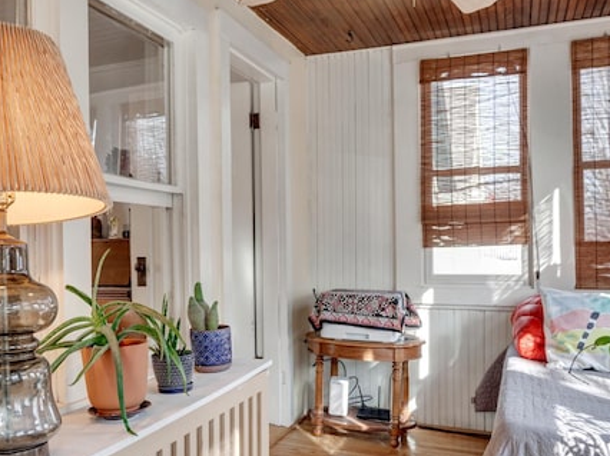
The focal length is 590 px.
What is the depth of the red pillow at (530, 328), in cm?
286.7
